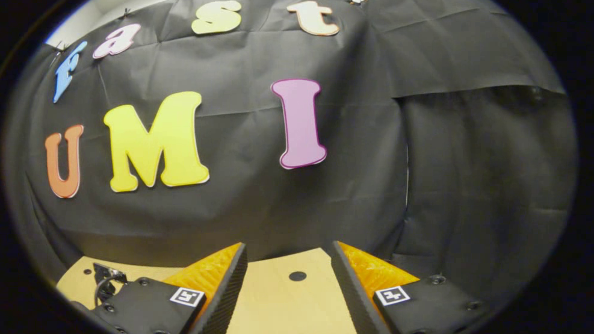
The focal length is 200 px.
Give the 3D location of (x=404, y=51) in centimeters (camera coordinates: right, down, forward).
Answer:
(46.4, -55.5, 58.4)

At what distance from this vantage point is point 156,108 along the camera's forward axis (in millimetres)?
444

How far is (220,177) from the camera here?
513mm

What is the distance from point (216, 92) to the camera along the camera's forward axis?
1.671 feet

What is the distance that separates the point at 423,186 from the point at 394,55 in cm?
64.2

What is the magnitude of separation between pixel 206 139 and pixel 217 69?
27.4 cm

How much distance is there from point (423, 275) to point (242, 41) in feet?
4.53

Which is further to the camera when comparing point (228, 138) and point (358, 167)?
point (358, 167)

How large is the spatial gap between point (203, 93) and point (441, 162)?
2.876 ft

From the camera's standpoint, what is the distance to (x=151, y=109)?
439 millimetres

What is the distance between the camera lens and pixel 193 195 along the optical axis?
0.49 m

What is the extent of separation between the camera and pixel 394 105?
27.06 inches

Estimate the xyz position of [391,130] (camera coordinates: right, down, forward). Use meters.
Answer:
(0.377, -0.165, 0.690)

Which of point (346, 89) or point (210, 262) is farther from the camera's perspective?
point (346, 89)

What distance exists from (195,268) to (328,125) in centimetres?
60.6

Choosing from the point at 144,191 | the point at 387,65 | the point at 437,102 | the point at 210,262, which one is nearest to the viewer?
the point at 210,262

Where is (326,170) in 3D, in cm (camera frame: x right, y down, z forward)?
(9.9, 1.4, 64.2)

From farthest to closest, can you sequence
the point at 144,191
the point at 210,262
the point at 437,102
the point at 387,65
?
the point at 387,65
the point at 437,102
the point at 144,191
the point at 210,262

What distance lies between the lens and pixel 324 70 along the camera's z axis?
1.996 feet

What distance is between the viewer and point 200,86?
1.615ft

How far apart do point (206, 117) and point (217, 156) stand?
13.6cm

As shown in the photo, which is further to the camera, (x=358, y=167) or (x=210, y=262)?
(x=358, y=167)

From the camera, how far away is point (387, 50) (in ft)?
2.10
